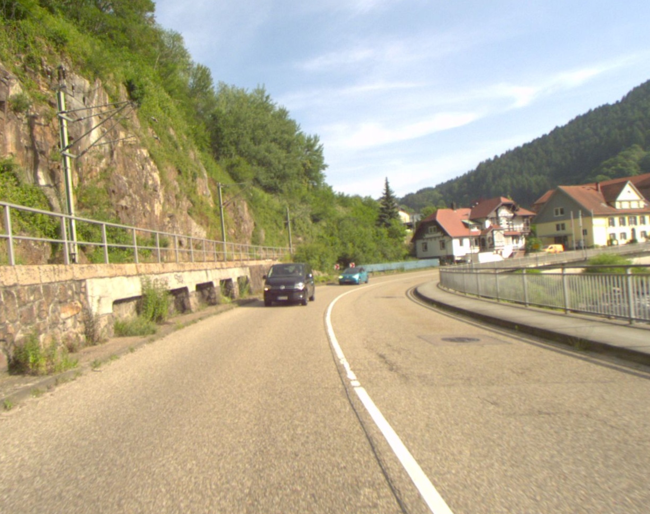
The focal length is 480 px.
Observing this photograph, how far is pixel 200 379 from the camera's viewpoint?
736 cm

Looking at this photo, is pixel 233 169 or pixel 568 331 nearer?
pixel 568 331

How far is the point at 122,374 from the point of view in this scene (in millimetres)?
7783

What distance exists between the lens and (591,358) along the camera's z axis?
900 centimetres

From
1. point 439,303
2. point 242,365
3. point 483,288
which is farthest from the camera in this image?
point 439,303

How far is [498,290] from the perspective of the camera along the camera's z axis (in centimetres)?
1757

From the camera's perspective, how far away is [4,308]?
671cm

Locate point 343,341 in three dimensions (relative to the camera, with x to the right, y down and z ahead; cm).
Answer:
(34, 205, 1163)

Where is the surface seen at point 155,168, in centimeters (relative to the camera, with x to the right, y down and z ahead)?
(-1214, -621, 3283)

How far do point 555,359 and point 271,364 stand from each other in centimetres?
517

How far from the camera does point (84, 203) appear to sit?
2545 centimetres

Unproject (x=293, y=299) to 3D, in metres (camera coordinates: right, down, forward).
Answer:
(-1.59, 1.93, 21.89)

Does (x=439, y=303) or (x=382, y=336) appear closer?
(x=382, y=336)

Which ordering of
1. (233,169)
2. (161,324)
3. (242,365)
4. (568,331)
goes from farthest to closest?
(233,169)
(161,324)
(568,331)
(242,365)

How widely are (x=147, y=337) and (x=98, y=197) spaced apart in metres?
19.0

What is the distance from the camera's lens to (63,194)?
2144cm

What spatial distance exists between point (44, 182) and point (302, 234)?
181 ft

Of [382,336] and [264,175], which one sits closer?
[382,336]

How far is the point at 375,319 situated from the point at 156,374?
10045 mm

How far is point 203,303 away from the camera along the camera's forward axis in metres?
21.1

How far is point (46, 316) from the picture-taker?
7950mm

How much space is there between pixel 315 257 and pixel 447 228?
43.1 metres

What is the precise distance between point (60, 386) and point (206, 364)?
2641 mm
